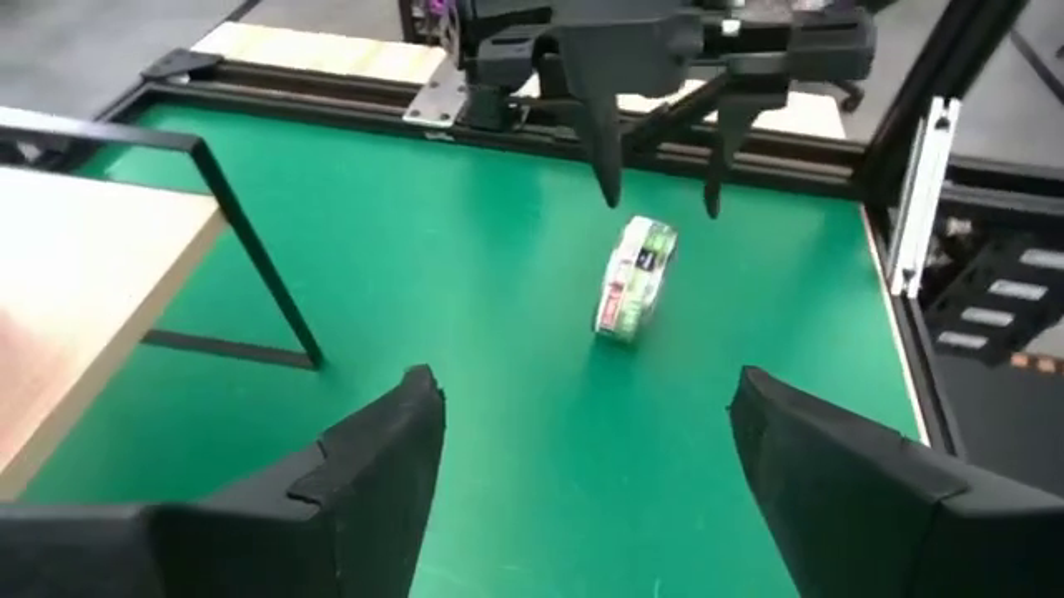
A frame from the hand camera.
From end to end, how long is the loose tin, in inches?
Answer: Estimated 3.2in.
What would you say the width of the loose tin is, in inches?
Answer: Looks like 1.4in.
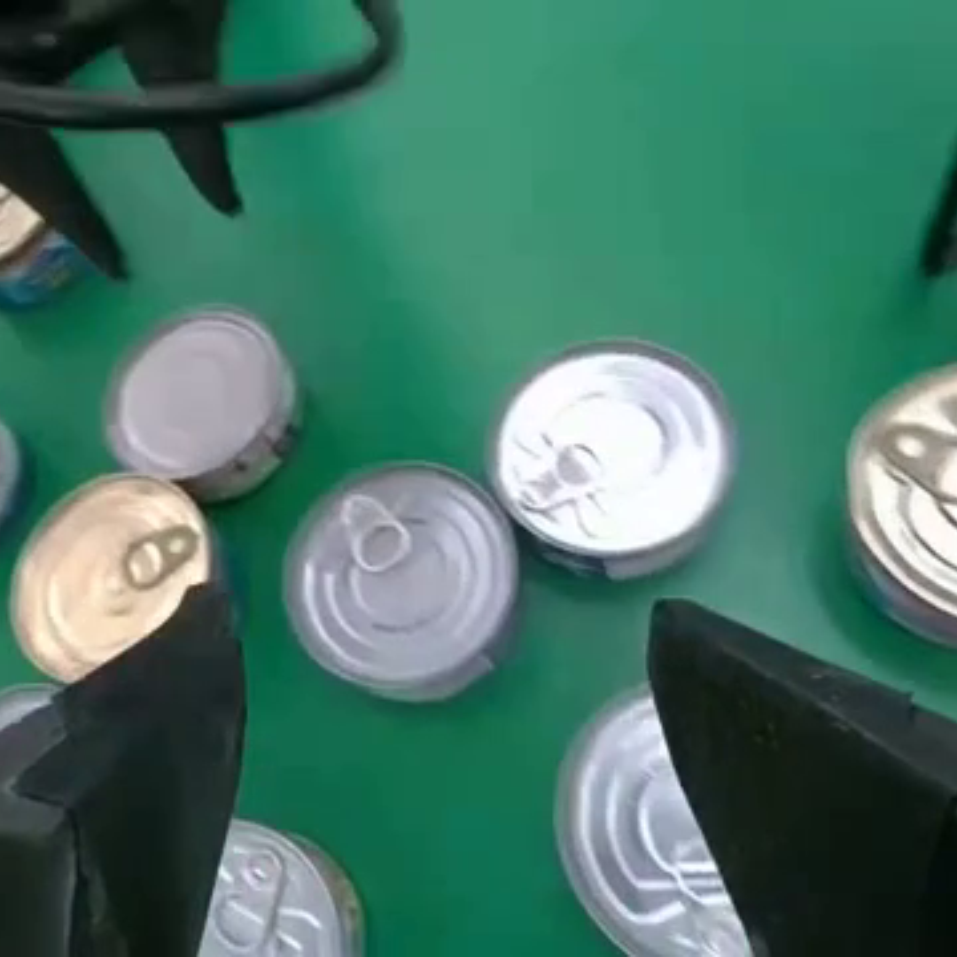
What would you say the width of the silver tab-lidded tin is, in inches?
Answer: Looks like 3.5in.
